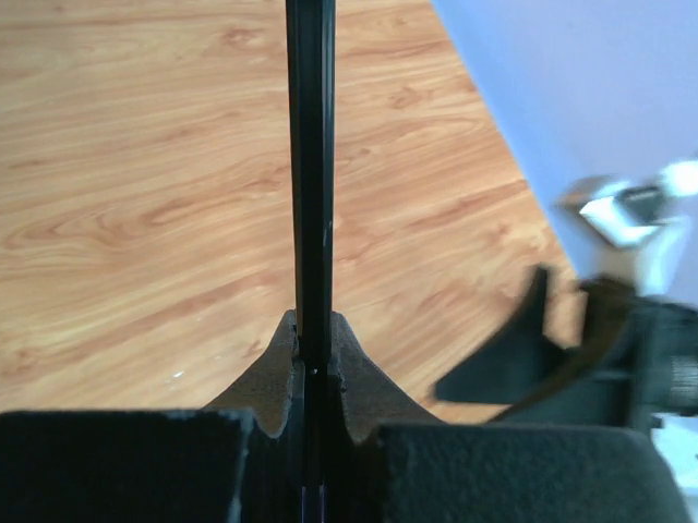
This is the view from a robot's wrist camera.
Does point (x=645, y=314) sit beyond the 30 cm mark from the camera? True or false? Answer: False
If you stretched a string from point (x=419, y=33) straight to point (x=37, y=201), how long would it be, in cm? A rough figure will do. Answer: 59 cm
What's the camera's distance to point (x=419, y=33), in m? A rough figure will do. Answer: 0.73 m
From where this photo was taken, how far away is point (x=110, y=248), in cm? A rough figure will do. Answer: 42 cm
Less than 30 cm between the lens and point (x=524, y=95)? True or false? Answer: False
